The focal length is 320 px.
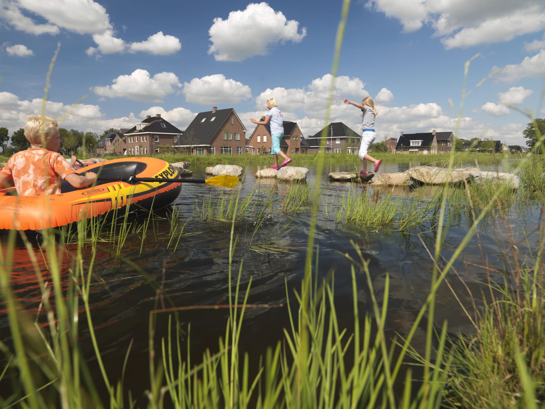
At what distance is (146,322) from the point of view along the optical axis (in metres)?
2.00

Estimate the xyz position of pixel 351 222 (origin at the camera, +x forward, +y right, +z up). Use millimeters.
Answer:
(4200, 1036, -235)

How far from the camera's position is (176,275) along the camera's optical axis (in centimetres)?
267

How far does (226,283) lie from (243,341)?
0.74 meters

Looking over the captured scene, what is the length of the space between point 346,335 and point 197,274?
1.34 meters

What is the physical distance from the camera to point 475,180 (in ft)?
21.0

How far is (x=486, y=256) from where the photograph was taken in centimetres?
256

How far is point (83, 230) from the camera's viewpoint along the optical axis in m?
2.78

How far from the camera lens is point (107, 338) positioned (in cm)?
186

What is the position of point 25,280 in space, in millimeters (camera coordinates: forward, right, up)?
(2569, -1998, -613)

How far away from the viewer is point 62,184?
407 cm

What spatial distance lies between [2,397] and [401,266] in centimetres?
276

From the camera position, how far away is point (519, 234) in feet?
11.9

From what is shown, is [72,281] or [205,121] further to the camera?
[205,121]

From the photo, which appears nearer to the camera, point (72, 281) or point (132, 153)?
point (72, 281)

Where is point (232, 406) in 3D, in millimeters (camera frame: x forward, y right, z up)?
(1061, -132, -661)

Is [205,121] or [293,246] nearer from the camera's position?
[293,246]

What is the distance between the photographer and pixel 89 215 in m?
3.74

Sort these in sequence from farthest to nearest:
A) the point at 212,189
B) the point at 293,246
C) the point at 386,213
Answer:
the point at 212,189, the point at 386,213, the point at 293,246

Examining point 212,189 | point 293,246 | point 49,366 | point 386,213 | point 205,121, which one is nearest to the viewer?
point 49,366

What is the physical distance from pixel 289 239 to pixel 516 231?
2.66 metres

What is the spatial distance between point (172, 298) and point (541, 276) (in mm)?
2103

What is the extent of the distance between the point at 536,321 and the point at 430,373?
0.46 meters
